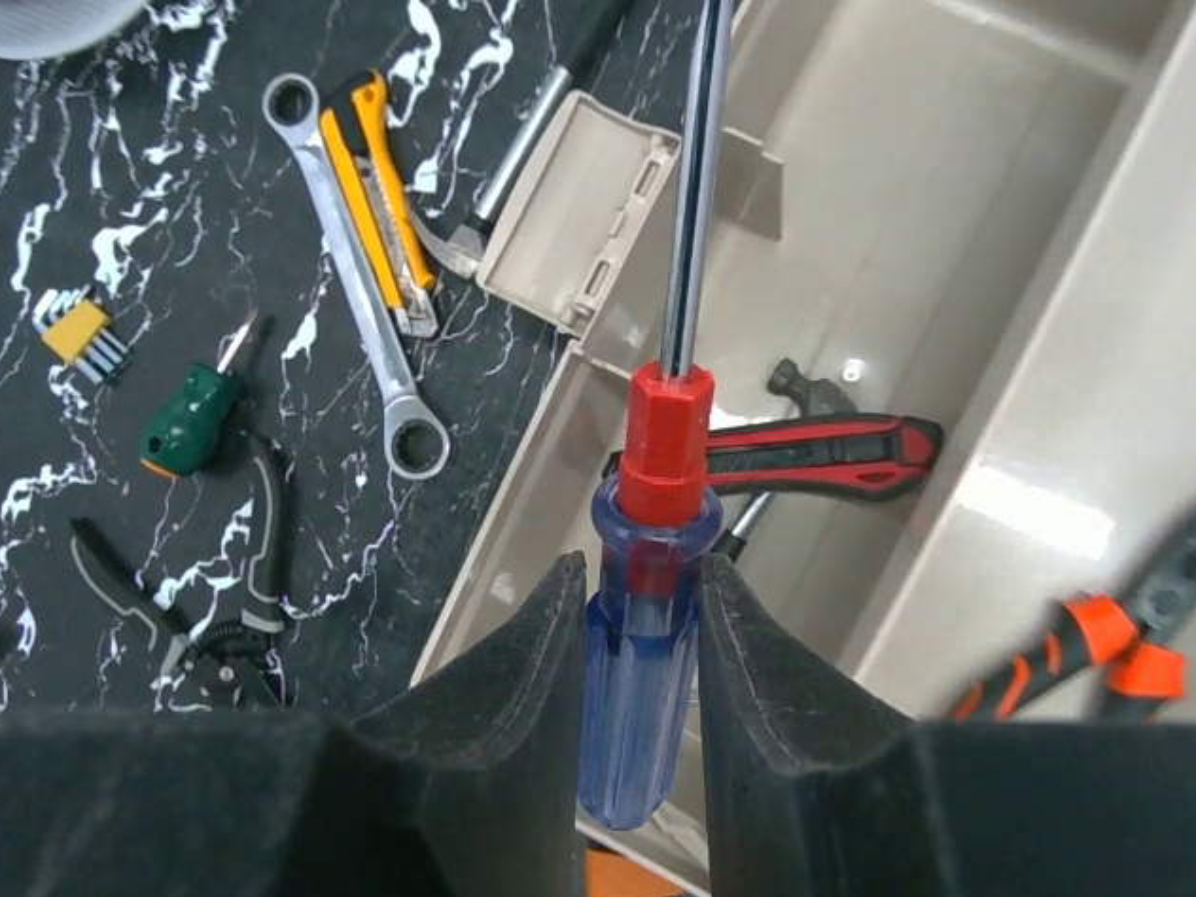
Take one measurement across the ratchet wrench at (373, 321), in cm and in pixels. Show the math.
Real size ≈ 23.4 cm
Edges: (284, 73), (429, 478)
Size in pixels = √((429 - 284)² + (478 - 73)²) = 430 px
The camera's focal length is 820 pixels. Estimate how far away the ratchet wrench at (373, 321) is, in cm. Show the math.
Distance = focal length × real size / size in pixels = 820 × 23.4 / 430 = 44.6 cm
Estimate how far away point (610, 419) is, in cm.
38.3
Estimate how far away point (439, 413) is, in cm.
43.5
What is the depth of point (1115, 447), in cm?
27.4
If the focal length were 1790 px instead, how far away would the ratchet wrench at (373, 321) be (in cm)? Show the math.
Distance = focal length × real size / size in pixels = 1790 × 23.4 / 430 = 97.4 cm
